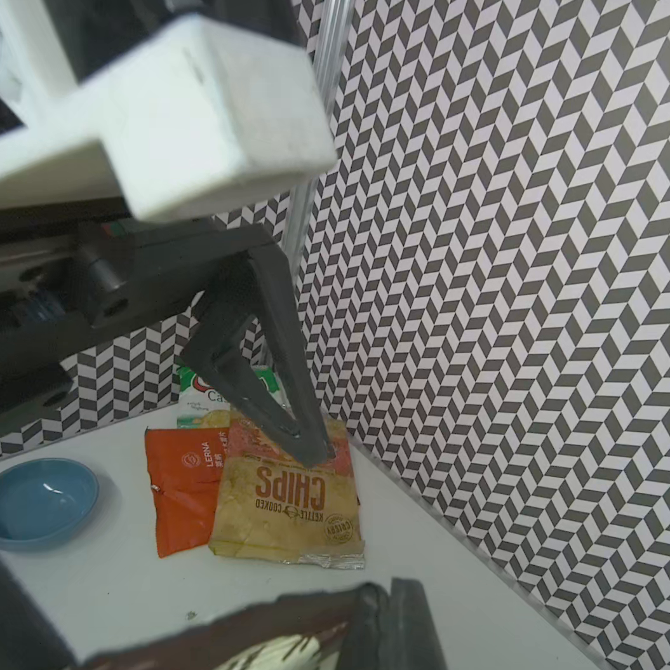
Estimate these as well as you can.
The length of the orange bag seen at (186,454) is what, in cm? Format: JSON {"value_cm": 17.7}
What width must the gripper clear to close on the orange bag seen at (186,454), in cm? Format: JSON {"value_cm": 8.6}
Could you estimate how far the orange bag seen at (186,454) is from the camera, in cm? Format: JSON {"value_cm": 64.0}
